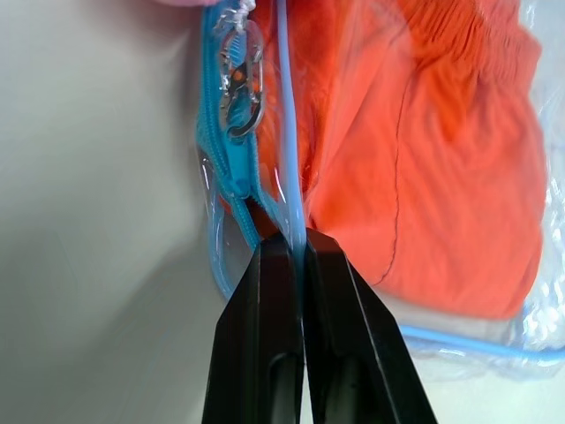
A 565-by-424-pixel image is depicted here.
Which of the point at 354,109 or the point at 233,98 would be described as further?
the point at 354,109

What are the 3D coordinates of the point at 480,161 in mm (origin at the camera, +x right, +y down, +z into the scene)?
(111, -27, 187)

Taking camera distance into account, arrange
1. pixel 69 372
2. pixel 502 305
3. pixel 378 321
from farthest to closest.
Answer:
pixel 502 305 → pixel 69 372 → pixel 378 321

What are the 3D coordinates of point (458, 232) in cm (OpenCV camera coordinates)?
(8.7, 1.0, 16.5)

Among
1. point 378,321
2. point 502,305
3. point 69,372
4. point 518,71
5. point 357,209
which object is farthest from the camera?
point 518,71

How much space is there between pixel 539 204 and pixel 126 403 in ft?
0.784

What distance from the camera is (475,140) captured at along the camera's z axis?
189 mm

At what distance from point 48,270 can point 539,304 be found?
0.764 feet

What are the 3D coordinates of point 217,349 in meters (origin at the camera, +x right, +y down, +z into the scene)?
(-0.011, 0.025, 0.062)

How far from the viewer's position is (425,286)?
5.82 inches

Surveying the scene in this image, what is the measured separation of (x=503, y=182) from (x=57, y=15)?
0.717 ft

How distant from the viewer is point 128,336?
96 millimetres

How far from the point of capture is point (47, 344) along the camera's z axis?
87mm

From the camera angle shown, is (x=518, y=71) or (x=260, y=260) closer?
(x=260, y=260)

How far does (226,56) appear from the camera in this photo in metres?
0.101

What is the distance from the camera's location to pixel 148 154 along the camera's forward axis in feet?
0.355

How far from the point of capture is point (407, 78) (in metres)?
0.169

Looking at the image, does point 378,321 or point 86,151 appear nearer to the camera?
point 378,321

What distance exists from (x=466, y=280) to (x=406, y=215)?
5.0 cm

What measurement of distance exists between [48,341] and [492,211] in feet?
0.658

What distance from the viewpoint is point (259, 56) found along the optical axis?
0.103m

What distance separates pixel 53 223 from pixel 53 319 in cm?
2.5

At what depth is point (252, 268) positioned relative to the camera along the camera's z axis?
0.238 feet
